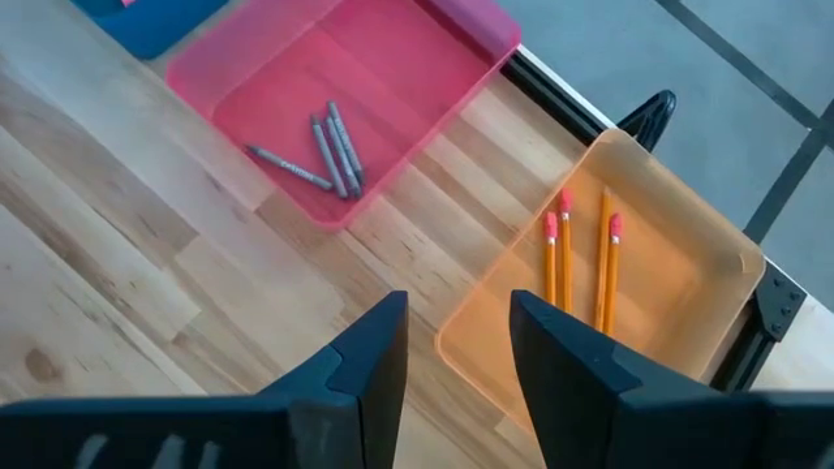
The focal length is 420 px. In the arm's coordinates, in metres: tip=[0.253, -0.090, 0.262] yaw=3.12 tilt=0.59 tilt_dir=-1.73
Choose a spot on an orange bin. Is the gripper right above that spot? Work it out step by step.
Orange bin: pixel (697, 280)
Going straight down, the gripper lands at: (407, 324)
Error right in the image ≈ 0.292 m
Error up in the image ≈ 0.045 m
Image right, in the arm's axes = (cos(yaw), sin(yaw)) = (cos(3.12), sin(3.12)) = (-1.000, 0.022)
Image up, in the arm's axes = (-sin(yaw), cos(yaw)) = (-0.022, -1.000)
Move = error right × image right + error up × image up = 0.292 × (-1.000, 0.022) + 0.045 × (-0.022, -1.000) = (-0.293, -0.039) m
Target = tip + move = (0.253, -0.090) + (-0.293, -0.039) = (-0.040, -0.129) m
Distance to move = √((-0.293)² + (-0.039)²) = 0.296 m
Lined up (within 0.02 m)? 0.296 ≥ 0.02, so no
